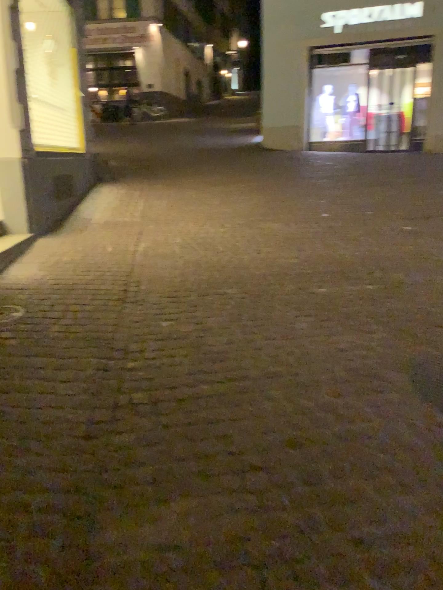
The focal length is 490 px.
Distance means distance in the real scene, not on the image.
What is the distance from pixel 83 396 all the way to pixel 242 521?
107cm

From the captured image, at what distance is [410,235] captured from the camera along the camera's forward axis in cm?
500

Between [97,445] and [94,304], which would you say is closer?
[97,445]

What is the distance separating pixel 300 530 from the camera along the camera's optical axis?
5.36 ft

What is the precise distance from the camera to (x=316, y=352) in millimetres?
2771

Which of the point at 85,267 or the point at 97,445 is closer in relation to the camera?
the point at 97,445

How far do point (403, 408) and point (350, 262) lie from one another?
2.13 m

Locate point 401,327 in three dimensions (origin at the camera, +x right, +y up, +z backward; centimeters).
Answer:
(113, -24, -306)

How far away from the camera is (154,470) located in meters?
1.91

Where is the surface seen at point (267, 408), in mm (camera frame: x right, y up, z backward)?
(220, -559, -2285)

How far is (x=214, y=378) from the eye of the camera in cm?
255

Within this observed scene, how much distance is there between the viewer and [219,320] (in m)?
3.21

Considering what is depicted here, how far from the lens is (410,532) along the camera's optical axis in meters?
1.62

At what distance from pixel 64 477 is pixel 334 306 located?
213 cm

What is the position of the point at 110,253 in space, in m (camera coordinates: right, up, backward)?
(-1.02, 0.33, -4.55)

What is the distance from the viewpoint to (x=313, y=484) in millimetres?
1830

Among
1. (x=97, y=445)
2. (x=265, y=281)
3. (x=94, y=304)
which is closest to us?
(x=97, y=445)

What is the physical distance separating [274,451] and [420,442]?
0.61 m

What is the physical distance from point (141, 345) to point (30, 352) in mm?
618

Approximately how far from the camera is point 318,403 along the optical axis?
2.31 metres

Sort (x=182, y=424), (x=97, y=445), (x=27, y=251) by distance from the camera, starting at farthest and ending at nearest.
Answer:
(x=27, y=251), (x=182, y=424), (x=97, y=445)

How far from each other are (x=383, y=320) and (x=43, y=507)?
7.45 feet
